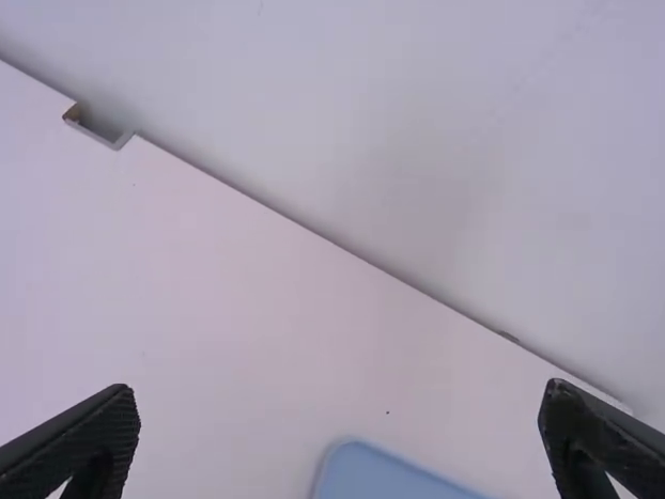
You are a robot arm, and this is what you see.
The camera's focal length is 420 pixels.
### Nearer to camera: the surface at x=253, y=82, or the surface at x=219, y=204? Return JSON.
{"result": "surface at x=253, y=82"}

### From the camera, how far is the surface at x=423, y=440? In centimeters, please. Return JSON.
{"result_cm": 44.3}

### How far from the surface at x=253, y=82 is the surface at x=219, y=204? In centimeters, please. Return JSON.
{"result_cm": 14.0}

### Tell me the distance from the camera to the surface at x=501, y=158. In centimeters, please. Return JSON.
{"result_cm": 37.5}

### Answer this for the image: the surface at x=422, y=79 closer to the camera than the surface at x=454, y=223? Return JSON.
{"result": true}

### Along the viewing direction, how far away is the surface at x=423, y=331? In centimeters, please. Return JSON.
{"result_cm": 50.9}

